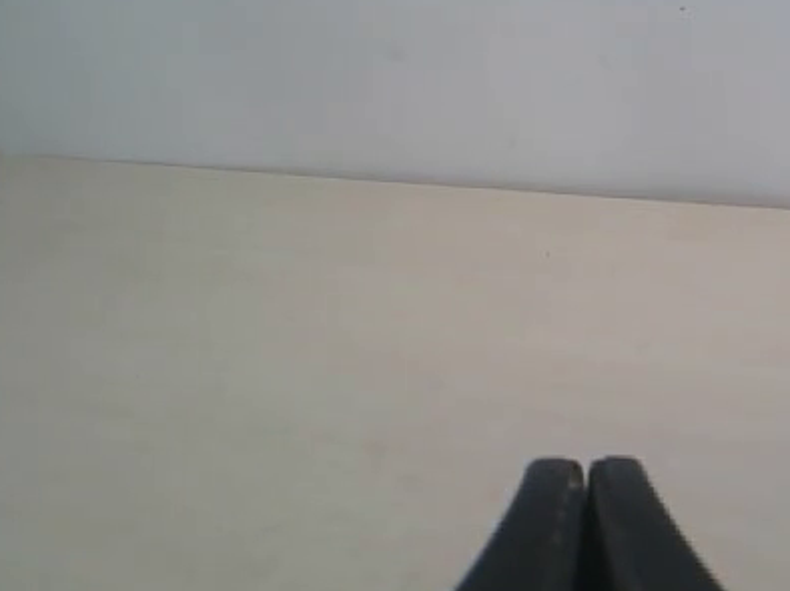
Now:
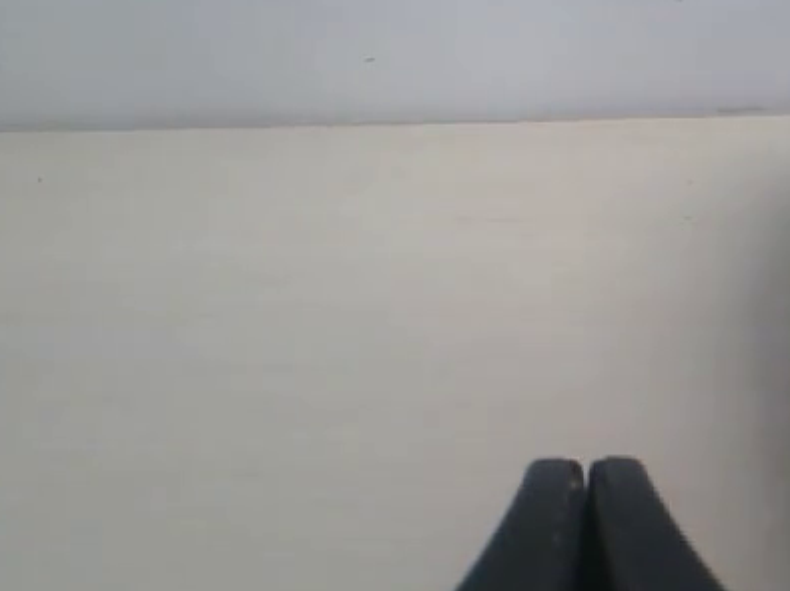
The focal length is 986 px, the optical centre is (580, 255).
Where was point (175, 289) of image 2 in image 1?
[673, 402]
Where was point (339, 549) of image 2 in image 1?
out of view
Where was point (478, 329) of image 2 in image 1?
out of view
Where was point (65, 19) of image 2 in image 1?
[577, 112]
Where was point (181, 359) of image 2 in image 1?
[686, 485]
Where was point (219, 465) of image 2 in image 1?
out of view
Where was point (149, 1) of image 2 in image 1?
[646, 103]
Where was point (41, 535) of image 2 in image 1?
out of view
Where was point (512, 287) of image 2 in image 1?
out of view
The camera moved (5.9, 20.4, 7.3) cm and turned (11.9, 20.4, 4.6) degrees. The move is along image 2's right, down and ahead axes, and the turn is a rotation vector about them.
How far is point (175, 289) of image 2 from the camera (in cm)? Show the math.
Match in image 1: (673, 402)
Lens distortion: small
Corrected for the turn = (673, 402) rotated by (-11.9, -20.4, -4.6) degrees = (332, 637)
Shift in y = 637 - 289 = 348 px
Pixels from centre = 637 - 255 = 382 px
Depth = (focal length * move down - pixels from centre * move ahead) / shift = (986 * 20.4 - 382 * 7.3) / 348 = (20114.4 - 2788.6) / 348 = 17325.8 / 348 = 49.8 cm
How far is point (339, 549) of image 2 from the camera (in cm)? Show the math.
Match in image 1: out of view, so can't triangulate
Depth: about 35.3 cm
